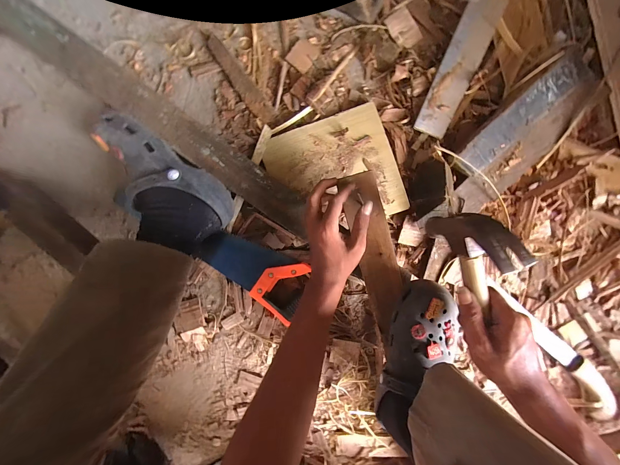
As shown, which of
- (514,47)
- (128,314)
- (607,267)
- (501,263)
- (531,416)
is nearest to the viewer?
(501,263)

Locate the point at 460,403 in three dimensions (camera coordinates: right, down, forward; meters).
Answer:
(0.144, 0.164, 0.249)

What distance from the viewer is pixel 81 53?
0.415 m

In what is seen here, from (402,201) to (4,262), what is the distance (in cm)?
80.6

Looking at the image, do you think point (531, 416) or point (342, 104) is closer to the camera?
point (531, 416)

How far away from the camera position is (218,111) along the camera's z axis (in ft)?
1.583

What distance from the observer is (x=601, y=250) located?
0.490 m

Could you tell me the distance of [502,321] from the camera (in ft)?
0.996

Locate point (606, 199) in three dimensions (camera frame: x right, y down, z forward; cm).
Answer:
(54.5, -6.1, 47.8)

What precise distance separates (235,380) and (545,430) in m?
0.484

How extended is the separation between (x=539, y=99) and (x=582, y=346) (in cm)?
47.2

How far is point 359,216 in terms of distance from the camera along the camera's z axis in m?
0.354

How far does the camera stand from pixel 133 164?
1.298ft

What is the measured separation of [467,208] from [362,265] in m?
0.235

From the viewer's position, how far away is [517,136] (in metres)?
0.435

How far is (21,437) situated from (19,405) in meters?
0.031

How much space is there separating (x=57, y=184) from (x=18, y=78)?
198 millimetres

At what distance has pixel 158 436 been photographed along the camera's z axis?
1.806 feet

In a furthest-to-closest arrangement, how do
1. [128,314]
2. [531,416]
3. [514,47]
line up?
1. [514,47]
2. [128,314]
3. [531,416]

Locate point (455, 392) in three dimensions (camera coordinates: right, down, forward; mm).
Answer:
(144, 159, 258)

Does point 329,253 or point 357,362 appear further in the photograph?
point 357,362

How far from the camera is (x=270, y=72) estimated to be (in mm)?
479
